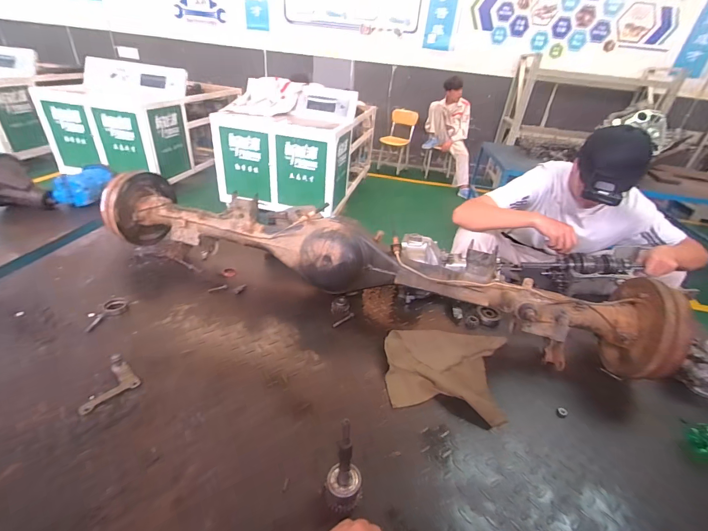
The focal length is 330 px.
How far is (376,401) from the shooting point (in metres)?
0.68

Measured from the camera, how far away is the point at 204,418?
2.007ft

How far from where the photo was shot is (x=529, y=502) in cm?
54.0

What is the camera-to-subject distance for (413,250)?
38.24 inches

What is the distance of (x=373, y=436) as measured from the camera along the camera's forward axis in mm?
614

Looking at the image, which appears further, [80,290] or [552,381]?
[80,290]

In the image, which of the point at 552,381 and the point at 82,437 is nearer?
the point at 82,437

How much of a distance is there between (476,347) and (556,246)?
1.639 feet

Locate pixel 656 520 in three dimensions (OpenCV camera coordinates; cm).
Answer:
(49.8, 41.9, 53.0)

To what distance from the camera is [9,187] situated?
1225mm

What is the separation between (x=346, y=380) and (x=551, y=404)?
18.22 inches

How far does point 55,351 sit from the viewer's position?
719 mm

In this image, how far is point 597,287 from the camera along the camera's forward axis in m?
1.01

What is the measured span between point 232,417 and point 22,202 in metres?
1.34

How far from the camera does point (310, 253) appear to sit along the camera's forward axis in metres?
0.85

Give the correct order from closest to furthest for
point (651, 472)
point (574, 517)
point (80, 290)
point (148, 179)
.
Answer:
point (574, 517) < point (651, 472) < point (80, 290) < point (148, 179)

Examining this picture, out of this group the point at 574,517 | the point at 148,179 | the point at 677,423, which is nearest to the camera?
the point at 574,517

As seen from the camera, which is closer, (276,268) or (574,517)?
(574,517)

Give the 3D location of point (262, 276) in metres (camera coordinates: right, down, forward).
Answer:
(-0.332, 0.039, 1.185)

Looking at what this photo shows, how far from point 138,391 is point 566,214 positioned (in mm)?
1480

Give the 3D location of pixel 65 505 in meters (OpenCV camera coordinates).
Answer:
(-0.415, 0.346, 0.474)

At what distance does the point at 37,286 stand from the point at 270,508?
877 mm

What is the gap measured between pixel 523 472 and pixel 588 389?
288mm
